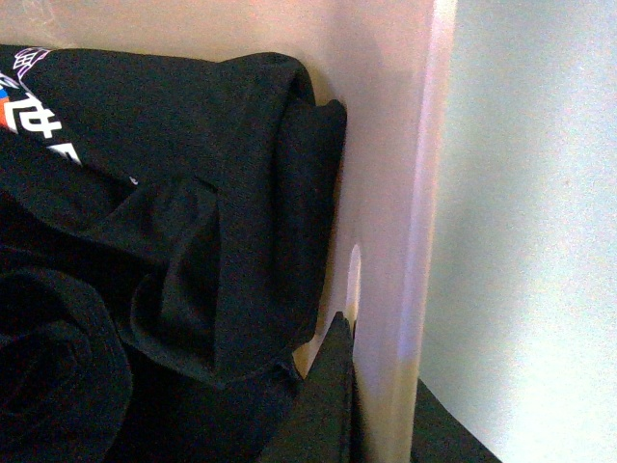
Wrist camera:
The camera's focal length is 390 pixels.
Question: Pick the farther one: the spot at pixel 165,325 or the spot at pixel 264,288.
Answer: The spot at pixel 165,325

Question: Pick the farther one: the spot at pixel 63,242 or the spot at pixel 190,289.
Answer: The spot at pixel 63,242

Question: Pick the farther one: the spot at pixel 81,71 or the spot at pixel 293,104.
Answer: The spot at pixel 81,71

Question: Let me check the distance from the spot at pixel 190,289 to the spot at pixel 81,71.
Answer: 12.2 cm

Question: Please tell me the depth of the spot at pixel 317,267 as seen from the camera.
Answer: 15.0 cm

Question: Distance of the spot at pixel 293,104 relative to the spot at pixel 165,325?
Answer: 11.1 cm

